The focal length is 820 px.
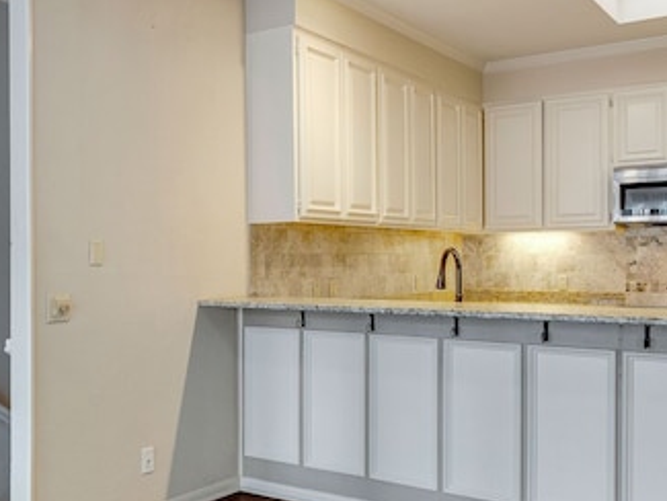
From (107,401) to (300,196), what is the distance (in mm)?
1443

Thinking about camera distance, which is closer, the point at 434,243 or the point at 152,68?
the point at 152,68

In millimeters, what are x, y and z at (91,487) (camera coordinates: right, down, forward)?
(-1047, 1023, 3487)

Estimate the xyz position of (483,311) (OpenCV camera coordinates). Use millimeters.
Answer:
(632, 257, 3527)

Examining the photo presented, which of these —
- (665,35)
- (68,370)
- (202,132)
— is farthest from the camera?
(665,35)

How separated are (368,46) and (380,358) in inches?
77.9

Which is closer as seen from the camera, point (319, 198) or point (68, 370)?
point (68, 370)

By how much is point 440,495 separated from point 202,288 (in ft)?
4.97

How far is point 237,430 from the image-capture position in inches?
171

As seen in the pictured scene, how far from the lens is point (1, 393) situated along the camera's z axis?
180 inches

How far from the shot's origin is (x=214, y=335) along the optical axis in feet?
13.8

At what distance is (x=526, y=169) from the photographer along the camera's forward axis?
6276 mm

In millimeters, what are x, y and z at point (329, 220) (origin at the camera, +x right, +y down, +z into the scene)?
(-27, -165, 4536)

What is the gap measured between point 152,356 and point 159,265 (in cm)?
43

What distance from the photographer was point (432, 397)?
3.75m

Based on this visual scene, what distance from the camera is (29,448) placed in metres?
3.22

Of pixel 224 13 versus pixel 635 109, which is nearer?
pixel 224 13

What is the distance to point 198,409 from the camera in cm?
409

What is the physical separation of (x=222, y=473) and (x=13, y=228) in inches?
68.5

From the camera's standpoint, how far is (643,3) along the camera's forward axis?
5262mm

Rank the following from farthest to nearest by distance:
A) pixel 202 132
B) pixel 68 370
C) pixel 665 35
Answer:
pixel 665 35 > pixel 202 132 > pixel 68 370

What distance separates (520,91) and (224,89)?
2851 millimetres

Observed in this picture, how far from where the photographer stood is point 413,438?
12.5 ft
